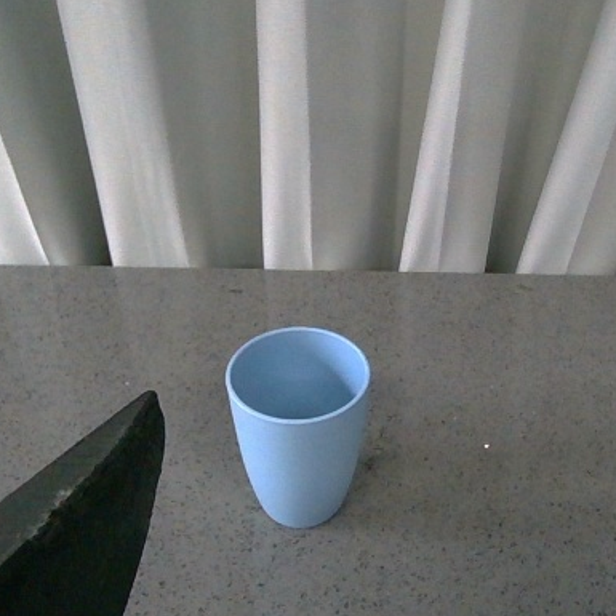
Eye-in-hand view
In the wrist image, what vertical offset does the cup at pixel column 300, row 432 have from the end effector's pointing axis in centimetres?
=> 15.4 cm down.
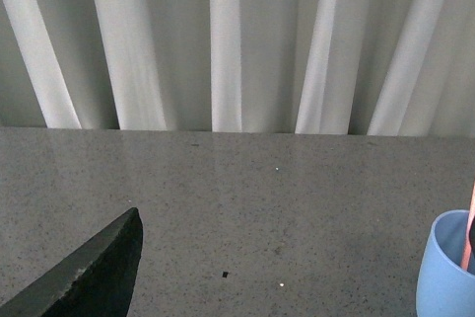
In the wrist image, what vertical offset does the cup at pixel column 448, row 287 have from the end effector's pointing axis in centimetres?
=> 18.0 cm down.
